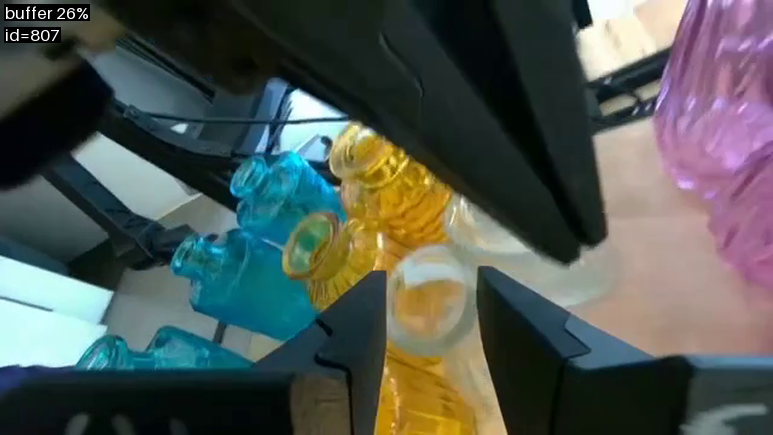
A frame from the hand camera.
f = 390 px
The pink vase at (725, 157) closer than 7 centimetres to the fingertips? No.
